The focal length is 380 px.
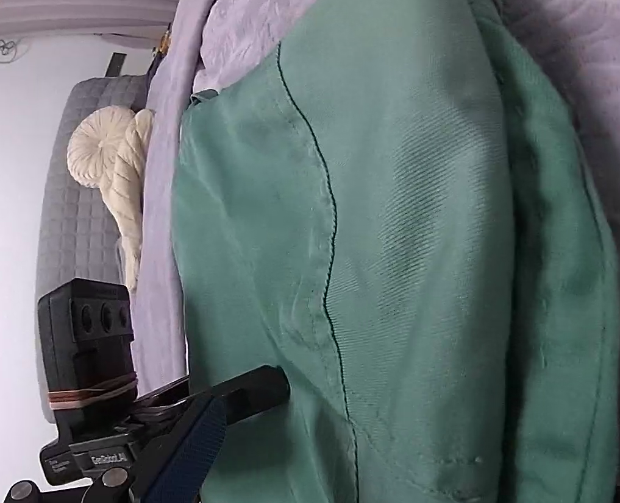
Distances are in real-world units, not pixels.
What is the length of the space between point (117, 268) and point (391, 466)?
1525 millimetres

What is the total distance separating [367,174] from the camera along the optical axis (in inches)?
2.74

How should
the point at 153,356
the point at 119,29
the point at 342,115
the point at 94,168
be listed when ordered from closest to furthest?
the point at 342,115
the point at 153,356
the point at 94,168
the point at 119,29

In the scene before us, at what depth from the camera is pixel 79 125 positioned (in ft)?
4.423

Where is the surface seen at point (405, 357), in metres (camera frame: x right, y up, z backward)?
(0.017, -0.019, -0.063)

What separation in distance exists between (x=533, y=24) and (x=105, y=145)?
159.5 cm

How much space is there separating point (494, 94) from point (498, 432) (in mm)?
58

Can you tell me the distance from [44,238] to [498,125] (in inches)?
67.73

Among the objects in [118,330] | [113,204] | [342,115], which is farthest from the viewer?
[113,204]

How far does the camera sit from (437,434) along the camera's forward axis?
0.179 feet

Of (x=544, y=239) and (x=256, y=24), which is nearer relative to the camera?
(x=544, y=239)

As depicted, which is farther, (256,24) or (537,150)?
(256,24)

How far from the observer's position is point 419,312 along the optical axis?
0.060 metres

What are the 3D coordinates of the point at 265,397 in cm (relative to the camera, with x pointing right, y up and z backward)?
(-1.9, -5.6, -13.9)

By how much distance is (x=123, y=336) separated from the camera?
0.220 meters

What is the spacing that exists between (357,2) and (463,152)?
0.137 ft

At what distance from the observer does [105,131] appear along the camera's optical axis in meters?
1.338

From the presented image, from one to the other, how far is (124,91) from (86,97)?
22.0 cm

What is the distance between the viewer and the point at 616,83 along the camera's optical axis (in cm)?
5.3

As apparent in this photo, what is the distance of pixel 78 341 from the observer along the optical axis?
169 mm

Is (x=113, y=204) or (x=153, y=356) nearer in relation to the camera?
(x=153, y=356)

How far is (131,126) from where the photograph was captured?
893 mm

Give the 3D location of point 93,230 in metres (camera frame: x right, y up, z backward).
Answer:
(-0.900, 0.111, -1.372)
